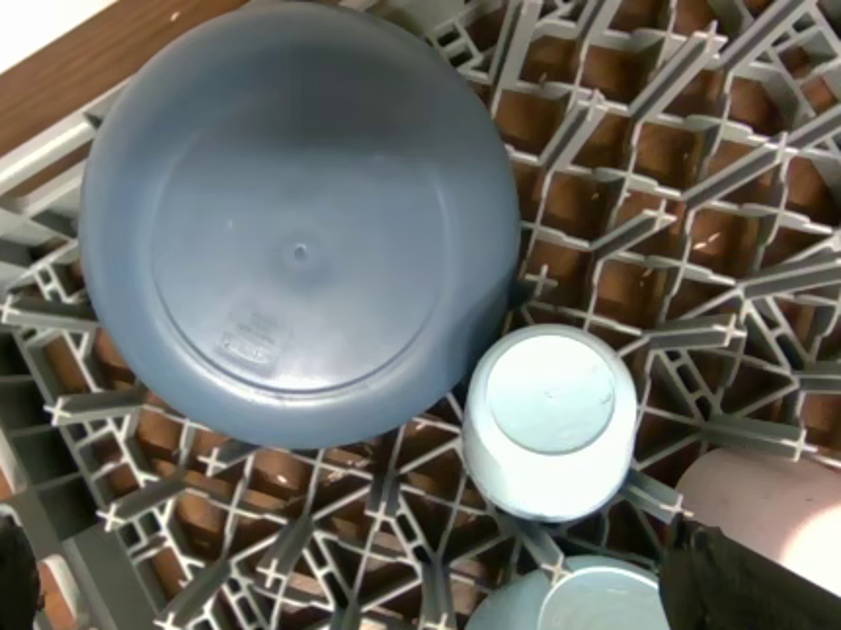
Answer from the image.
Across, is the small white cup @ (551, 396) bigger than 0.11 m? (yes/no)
no
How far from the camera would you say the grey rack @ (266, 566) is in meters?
Roughly 0.317 m.
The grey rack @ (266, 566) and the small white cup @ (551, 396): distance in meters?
About 0.172 m apart.
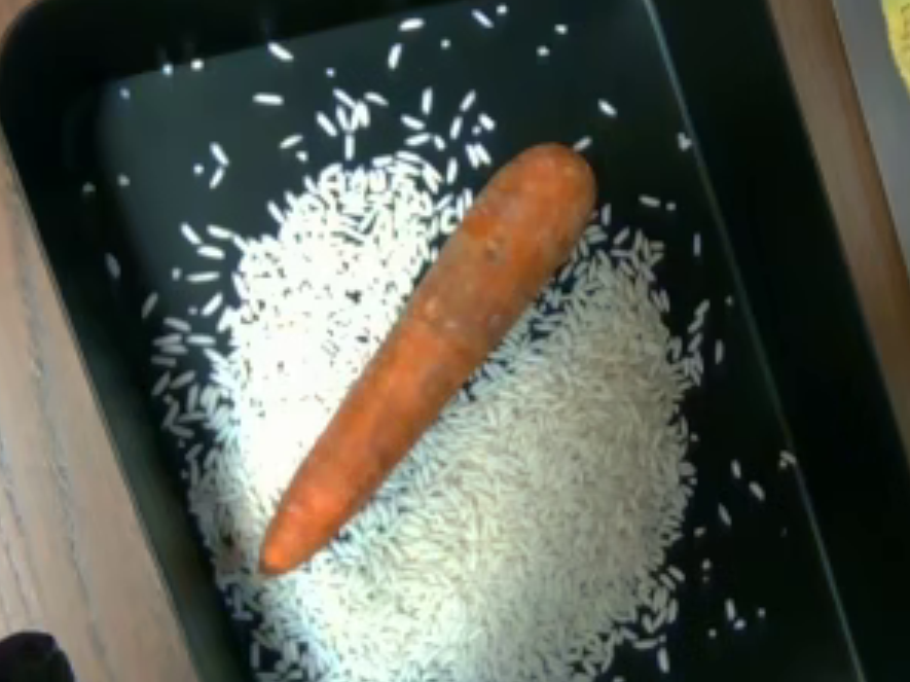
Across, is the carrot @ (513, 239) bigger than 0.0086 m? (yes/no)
yes
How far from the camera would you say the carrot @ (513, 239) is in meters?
Roughly 0.251 m.
